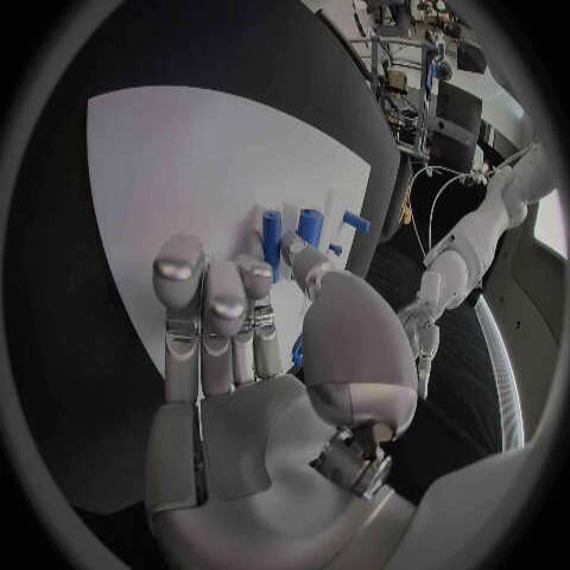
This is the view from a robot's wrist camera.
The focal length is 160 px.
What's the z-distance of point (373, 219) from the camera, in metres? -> The camera is 0.417 m from point (373, 219).
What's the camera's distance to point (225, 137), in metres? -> It's about 0.083 m away.
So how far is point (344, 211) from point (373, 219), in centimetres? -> Looks like 25.7 cm.
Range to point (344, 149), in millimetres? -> It's about 174 mm away.
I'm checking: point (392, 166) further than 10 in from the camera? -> yes
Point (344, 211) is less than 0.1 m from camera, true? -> no
